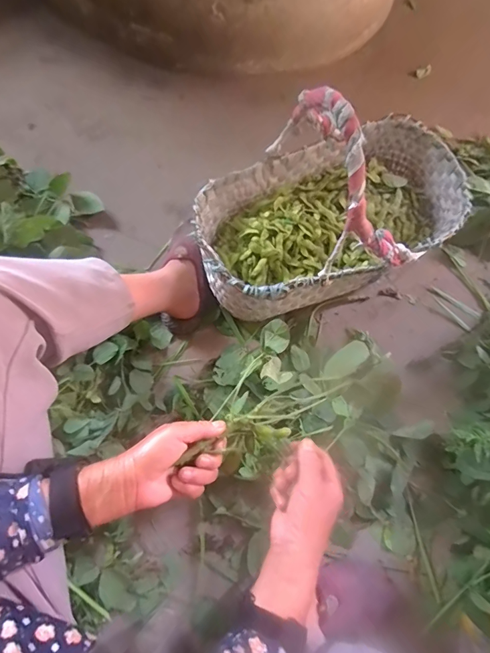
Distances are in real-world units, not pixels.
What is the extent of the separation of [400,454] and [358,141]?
492 millimetres

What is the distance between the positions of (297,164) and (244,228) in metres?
0.165

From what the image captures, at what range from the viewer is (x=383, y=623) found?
23.66 inches

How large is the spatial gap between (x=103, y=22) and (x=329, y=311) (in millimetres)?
1042

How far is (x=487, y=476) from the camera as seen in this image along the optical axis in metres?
0.629

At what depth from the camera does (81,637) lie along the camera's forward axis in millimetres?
327

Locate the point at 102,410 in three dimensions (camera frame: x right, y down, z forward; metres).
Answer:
(-0.249, 0.147, 0.668)

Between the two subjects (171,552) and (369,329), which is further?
(369,329)

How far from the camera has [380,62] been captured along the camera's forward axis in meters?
1.091

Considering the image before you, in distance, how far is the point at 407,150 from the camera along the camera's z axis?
0.794m

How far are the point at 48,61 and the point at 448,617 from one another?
1664mm

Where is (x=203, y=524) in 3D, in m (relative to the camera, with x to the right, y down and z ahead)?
(-0.070, 0.332, 0.641)

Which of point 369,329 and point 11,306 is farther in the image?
point 369,329

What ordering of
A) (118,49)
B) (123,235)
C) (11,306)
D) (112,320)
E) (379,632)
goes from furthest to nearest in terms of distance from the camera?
(118,49) → (123,235) → (379,632) → (112,320) → (11,306)

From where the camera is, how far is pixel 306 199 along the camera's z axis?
0.757m

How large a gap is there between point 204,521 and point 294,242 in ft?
1.681

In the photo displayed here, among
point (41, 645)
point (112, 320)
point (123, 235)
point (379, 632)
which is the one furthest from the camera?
point (123, 235)

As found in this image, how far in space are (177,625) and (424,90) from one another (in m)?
1.340

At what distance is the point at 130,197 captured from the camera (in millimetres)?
912

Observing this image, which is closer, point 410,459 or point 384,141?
point 410,459

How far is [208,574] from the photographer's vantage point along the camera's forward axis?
0.618 metres

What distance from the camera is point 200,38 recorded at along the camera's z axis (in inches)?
37.70

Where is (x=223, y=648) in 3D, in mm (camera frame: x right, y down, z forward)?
(-18, 277, 328)
